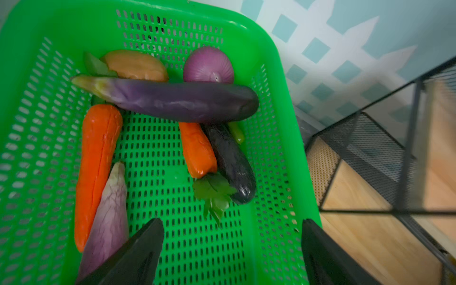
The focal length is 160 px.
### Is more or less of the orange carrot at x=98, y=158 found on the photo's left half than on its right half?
More.

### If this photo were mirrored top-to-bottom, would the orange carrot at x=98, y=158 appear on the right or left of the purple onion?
Left.

